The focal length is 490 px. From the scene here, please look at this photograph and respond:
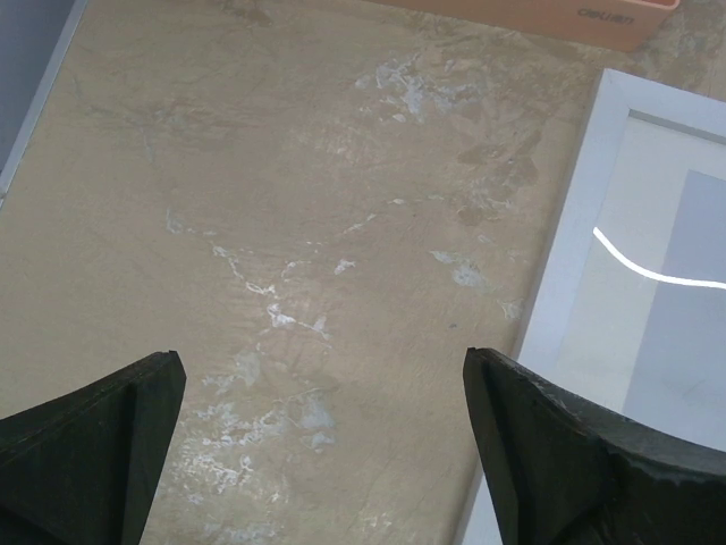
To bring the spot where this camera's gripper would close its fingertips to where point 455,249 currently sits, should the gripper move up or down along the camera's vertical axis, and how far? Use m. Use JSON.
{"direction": "up", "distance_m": 0.040}

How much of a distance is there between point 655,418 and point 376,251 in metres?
0.187

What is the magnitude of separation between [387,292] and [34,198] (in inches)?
9.02

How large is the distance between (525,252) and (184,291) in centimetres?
20.6

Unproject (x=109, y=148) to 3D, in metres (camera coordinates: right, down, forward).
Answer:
(-0.160, -0.078, 0.302)

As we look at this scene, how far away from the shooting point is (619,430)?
89 millimetres

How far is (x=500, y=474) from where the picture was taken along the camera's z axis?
4.87 inches

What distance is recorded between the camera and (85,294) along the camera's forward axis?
0.958 ft

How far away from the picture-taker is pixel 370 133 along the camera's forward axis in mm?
302

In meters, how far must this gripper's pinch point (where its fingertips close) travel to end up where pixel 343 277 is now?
0.146

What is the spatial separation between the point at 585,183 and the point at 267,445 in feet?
0.806

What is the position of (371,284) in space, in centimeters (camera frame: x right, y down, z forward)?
(0.5, 0.7, 29.1)

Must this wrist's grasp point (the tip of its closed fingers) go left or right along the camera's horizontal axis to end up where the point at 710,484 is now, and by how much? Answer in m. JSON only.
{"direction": "right", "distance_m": 0.051}

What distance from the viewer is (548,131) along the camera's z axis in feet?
0.989

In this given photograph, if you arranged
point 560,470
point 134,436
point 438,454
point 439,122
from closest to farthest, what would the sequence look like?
point 560,470
point 134,436
point 438,454
point 439,122

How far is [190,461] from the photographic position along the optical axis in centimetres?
28.1

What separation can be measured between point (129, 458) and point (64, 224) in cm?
24.1

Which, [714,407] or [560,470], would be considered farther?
[714,407]

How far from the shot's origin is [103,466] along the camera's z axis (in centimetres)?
9.8

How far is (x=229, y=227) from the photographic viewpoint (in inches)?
11.64

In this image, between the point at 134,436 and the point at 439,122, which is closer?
the point at 134,436

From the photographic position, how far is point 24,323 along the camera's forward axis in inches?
11.44

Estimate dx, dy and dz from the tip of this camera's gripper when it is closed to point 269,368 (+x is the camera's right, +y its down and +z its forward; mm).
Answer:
(-44, 30, 139)

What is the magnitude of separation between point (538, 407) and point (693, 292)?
0.245m

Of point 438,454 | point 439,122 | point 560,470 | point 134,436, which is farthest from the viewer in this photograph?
point 439,122

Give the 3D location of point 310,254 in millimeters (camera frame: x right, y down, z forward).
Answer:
(-32, -11, 293)

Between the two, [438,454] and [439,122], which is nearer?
[438,454]
